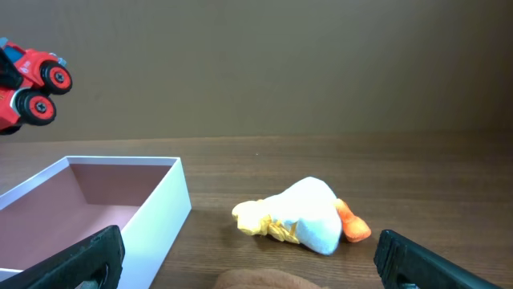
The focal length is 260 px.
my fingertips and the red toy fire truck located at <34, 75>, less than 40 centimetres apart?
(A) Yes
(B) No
A

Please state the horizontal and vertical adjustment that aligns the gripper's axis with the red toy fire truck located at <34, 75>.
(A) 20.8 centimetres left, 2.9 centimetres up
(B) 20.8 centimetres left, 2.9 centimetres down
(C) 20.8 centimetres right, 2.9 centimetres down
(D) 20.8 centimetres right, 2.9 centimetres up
A

